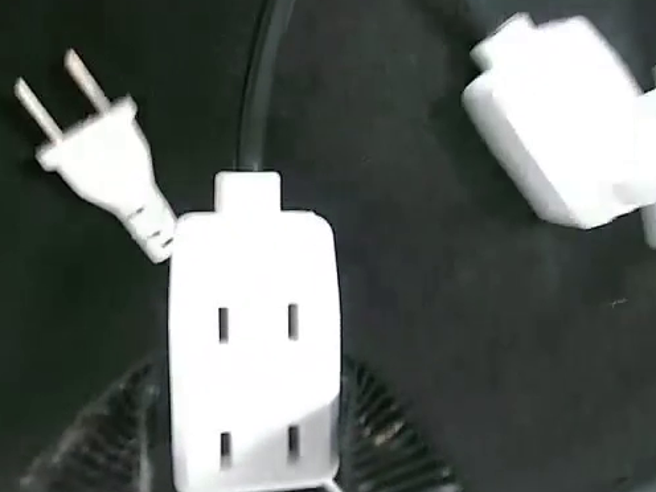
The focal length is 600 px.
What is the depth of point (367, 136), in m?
0.15
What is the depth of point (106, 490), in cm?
8.1
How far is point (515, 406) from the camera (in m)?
0.20
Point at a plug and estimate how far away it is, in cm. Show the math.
Position in the image: (102, 155)
Opposite edges: (74, 191), (134, 120)
Span in the image = sqrt((134 - 74)**2 + (191 - 120)**2) = 93 px
Physical span ~ 2.2 cm
Depth = focal length * physical span / span in the image = 600 * 2.2 / 93 = 14.2 cm
